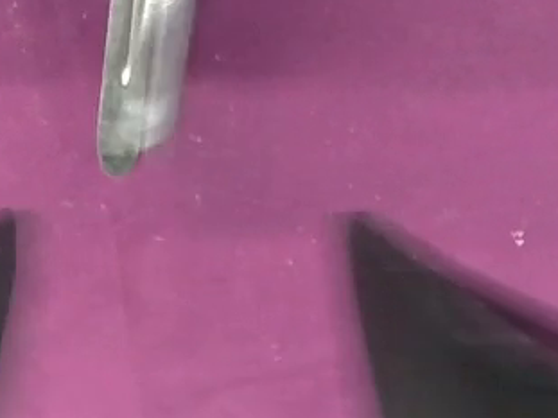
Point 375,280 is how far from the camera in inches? Point 375,280 sits about 5.3 inches away.
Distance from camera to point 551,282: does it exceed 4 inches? Yep.
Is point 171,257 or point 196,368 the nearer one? Pretty sure it's point 171,257.
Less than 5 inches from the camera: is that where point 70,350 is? Nope.
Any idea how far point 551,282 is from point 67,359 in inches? Roughly 6.4 inches.
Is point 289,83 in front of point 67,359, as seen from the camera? Yep.
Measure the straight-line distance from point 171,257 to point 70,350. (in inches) 2.3 inches
